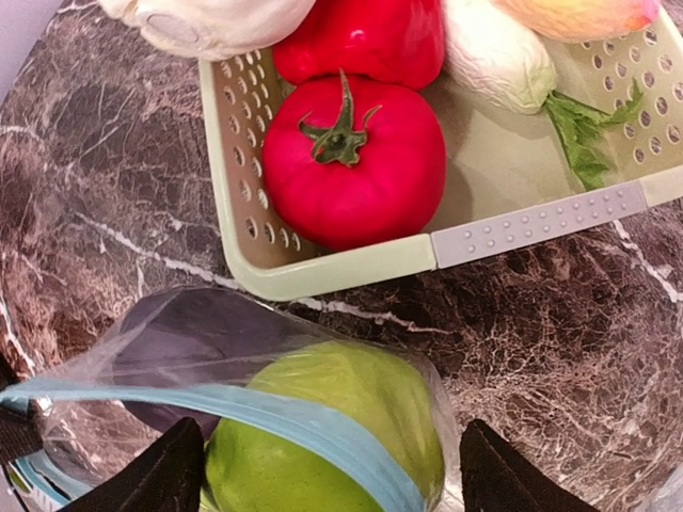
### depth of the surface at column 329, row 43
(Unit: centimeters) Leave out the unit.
12

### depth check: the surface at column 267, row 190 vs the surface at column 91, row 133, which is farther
surface at column 91, row 133

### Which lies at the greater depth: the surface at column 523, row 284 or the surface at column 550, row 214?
surface at column 523, row 284

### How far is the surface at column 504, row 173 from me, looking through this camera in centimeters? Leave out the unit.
18

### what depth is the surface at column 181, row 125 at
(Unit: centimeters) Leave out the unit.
23

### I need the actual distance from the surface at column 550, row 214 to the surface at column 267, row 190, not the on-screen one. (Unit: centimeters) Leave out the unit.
11

